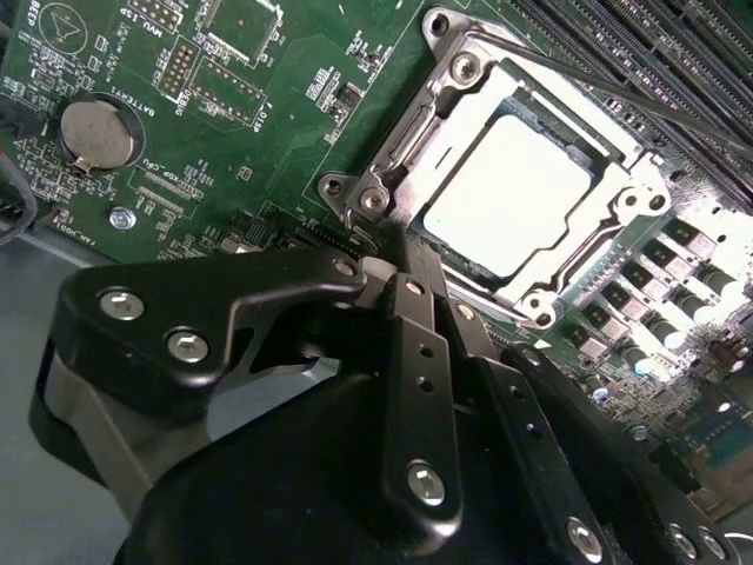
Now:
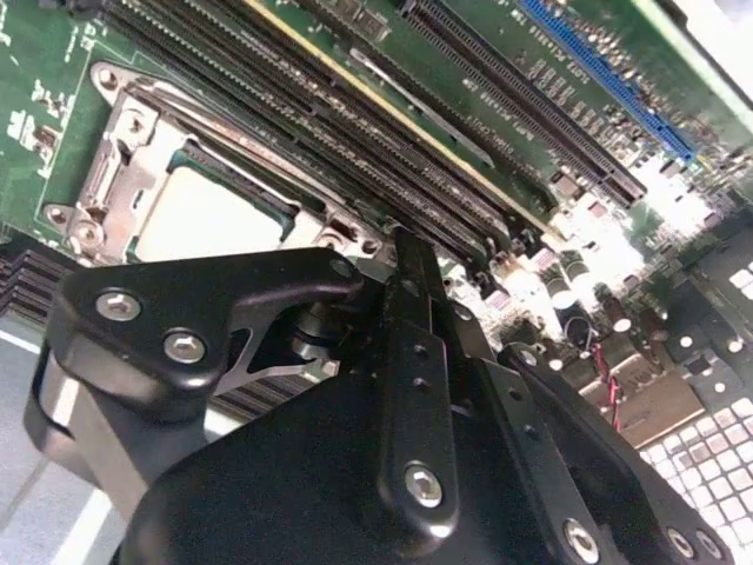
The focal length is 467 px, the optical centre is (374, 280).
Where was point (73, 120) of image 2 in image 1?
[383, 74]
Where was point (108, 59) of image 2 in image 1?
[443, 4]
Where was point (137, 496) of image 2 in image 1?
on the gripper
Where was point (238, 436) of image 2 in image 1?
on the gripper
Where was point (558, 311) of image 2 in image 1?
out of view
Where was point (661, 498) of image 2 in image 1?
on the gripper
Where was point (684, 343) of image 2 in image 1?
out of view
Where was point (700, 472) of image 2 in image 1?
out of view
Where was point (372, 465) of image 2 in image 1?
on the gripper
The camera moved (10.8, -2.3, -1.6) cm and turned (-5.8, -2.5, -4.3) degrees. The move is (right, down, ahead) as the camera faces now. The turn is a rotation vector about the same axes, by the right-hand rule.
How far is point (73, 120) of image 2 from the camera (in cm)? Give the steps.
Match in image 1: (383, 74)
Lens distortion: small
Corrected for the turn = (383, 74) rotated by (5.8, 2.5, 4.3) degrees = (423, 16)
Parallax in x = 423 - 73 = 350 px
Pixels from centre = 423 - 374 = 49 px
Depth = (focal length * move right - pixels from centre * move ahead) / parallax = (467 * 10.8 - 49 * (-1.6)) / 350 = (5043.6 - (-78.4)) / 350 = 5122 / 350 = 14.6 cm
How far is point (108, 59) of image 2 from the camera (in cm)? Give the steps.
Match in image 1: (443, 4)
Lens distortion: small
Corrected for the turn = (443, 4) rotated by (5.8, 2.5, 4.3) degrees = (494, -59)
Parallax in x = 494 - 108 = 386 px
Pixels from centre = 494 - 374 = 120 px
Depth = (focal length * move right - pixels from centre * move ahead) / parallax = (467 * 10.8 - 120 * (-1.6)) / 386 = (5043.6 - (-192)) / 386 = 5235.6 / 386 = 13.6 cm
